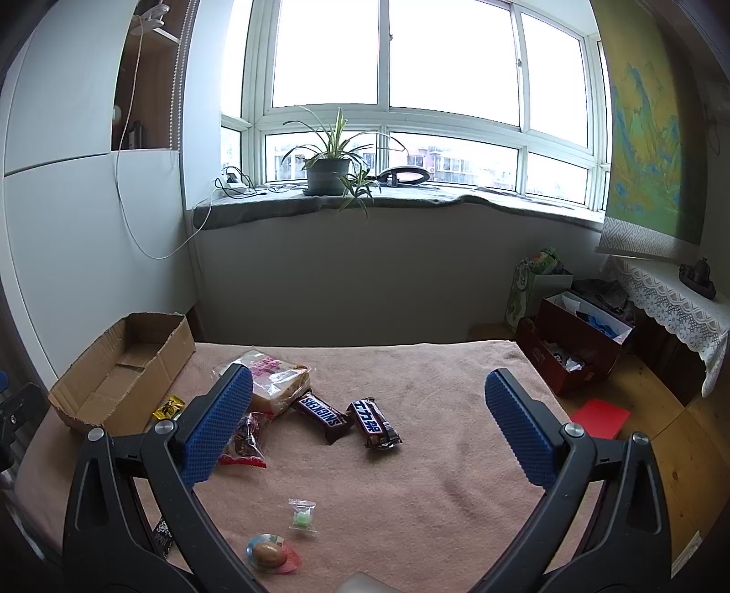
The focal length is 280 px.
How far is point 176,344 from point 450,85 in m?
1.769

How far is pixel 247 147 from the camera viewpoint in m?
1.309

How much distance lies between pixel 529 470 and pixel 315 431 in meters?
0.282

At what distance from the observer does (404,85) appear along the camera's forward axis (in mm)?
1286

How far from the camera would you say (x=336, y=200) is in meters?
0.770

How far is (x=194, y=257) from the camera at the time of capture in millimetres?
806

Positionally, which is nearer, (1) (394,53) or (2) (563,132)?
(1) (394,53)

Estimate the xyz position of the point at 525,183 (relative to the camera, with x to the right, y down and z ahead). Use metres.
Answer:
(1.014, -0.670, 1.506)

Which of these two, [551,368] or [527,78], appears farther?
[527,78]

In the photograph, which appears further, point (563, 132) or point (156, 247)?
point (563, 132)

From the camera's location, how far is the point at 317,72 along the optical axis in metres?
1.217

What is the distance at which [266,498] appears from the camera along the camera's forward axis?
207 millimetres

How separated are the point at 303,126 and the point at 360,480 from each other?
1578 millimetres

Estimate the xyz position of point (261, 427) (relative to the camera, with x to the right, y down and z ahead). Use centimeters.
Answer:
(-12.7, 16.8, 29.2)

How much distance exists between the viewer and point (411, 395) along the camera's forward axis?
0.355 metres

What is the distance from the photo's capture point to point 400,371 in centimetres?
40.1

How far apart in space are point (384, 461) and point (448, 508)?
0.088 meters

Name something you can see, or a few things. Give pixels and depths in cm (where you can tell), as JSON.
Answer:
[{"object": "green candy", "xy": [302, 519], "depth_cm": 18.3}, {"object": "round wrapped sweet", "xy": [269, 552]}, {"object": "red box", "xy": [575, 351], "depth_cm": 64.3}, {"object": "pink table cover", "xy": [434, 455], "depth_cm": 26.4}, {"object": "potted plant", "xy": [328, 174], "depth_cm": 79.5}, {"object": "red card", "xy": [599, 417]}]
